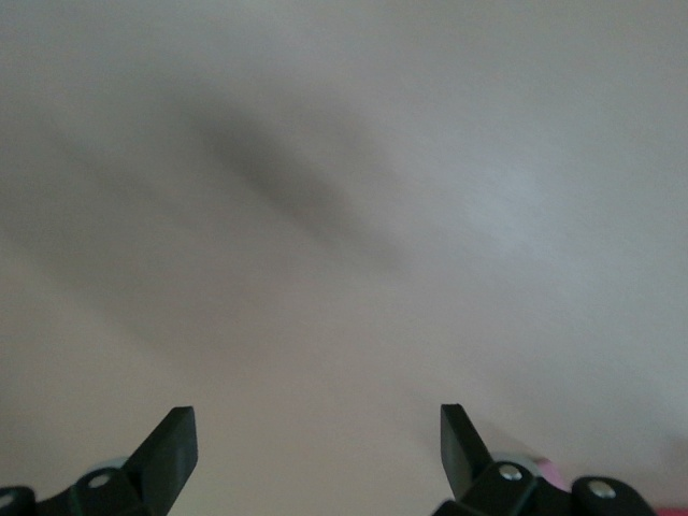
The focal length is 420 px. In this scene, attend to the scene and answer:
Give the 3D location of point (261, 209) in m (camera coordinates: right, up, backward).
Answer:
(-0.073, 0.044, -0.359)

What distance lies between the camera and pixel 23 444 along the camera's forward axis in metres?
0.452

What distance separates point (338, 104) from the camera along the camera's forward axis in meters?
0.332

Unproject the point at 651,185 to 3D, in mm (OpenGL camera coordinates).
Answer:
(241, 59, -325)

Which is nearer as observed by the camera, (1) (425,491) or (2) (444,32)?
(2) (444,32)

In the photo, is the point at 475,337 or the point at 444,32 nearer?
the point at 444,32

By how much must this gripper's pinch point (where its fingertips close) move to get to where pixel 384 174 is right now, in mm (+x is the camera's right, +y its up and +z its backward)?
(42, 130, -179)

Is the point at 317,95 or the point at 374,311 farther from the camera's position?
the point at 374,311

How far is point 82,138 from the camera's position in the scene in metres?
0.357

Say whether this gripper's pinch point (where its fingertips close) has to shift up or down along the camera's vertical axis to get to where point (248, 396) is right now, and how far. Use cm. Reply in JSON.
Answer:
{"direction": "down", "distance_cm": 7.5}

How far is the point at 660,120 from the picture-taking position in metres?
0.313

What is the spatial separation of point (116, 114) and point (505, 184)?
329 mm

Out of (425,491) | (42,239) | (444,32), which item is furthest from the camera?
(425,491)

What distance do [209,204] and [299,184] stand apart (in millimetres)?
83

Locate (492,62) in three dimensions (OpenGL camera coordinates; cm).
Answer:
(11.1, 15.0, -31.4)

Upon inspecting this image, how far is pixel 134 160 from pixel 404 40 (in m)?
0.246

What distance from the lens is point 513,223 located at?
0.343 metres

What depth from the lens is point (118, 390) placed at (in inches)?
16.60

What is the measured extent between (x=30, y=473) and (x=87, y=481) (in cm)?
49.7

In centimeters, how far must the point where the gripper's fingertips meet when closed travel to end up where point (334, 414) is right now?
25.8

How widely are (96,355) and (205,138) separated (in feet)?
0.811

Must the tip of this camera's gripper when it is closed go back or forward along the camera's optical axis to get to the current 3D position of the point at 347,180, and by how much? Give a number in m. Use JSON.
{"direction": "forward", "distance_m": 0.183}

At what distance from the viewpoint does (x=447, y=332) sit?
373 mm

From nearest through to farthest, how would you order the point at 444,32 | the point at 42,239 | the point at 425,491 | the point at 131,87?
the point at 444,32 < the point at 131,87 < the point at 42,239 < the point at 425,491

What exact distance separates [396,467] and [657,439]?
0.243 metres

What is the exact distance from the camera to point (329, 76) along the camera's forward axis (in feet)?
1.072

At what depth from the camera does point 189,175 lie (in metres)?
0.357
